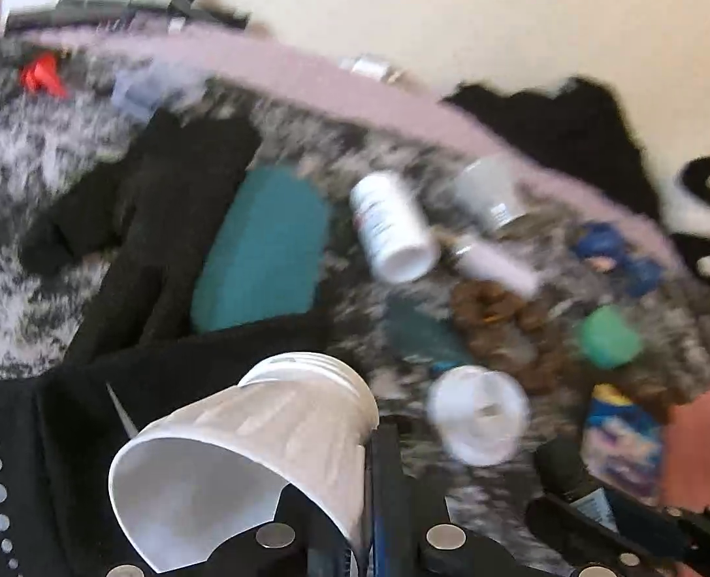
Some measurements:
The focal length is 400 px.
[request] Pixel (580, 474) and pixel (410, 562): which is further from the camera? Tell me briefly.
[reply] Between pixel (410, 562) and pixel (580, 474), the one that lies farther from the camera is pixel (580, 474).
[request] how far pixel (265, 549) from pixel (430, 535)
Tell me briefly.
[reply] The estimated distance from pixel (430, 535) to pixel (265, 549) is 31 mm.
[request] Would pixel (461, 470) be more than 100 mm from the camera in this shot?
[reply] Yes
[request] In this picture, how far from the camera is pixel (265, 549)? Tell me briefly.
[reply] Looking through the camera, pixel (265, 549) is about 65 mm away.
